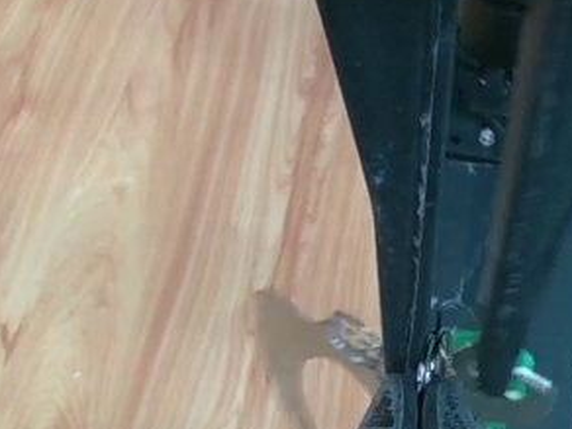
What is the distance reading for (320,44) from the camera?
604 mm

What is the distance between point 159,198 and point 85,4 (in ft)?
0.55

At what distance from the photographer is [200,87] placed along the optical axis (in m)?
0.58

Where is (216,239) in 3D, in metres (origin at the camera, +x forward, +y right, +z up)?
(0.521, -0.039, -0.016)

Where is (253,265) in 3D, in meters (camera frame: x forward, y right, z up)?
(0.511, -0.017, -0.031)

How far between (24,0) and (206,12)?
121 mm

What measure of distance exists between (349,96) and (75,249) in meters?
0.42

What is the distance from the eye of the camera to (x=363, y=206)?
53.3cm

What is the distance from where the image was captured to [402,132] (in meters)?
0.12

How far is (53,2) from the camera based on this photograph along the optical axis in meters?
0.62

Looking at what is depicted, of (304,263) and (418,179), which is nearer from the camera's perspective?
(418,179)

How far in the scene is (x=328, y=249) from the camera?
0.52m

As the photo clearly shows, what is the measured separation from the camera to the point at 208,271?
0.51m

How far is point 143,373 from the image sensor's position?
0.47 meters

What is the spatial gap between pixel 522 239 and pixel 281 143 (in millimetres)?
437

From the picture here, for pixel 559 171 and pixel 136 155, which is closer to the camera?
pixel 559 171

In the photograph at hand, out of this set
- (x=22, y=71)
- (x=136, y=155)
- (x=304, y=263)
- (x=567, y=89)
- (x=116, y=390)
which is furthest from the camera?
(x=22, y=71)

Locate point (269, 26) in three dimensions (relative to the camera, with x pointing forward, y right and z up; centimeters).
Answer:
(61.2, -0.9, 12.9)

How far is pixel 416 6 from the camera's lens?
0.349ft

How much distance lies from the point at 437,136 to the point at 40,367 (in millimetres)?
401

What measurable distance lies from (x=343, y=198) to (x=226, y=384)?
14.0 centimetres

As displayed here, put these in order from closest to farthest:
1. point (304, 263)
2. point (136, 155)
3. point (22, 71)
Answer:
point (304, 263)
point (136, 155)
point (22, 71)

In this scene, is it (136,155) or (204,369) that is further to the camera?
(136,155)
